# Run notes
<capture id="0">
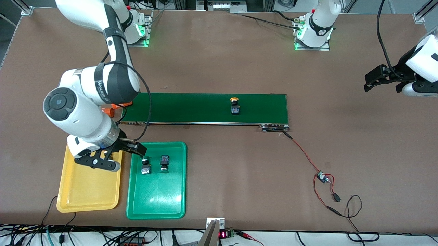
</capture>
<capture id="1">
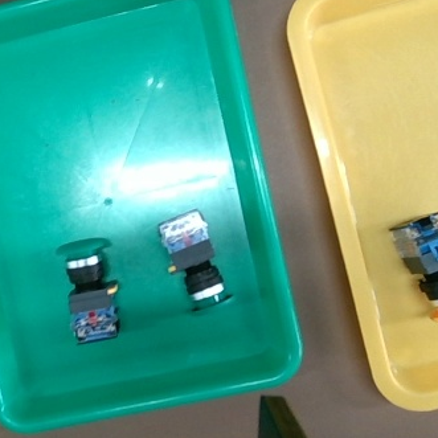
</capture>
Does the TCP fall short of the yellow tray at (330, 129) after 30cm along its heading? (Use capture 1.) No
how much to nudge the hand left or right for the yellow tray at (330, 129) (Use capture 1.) 15.0cm right
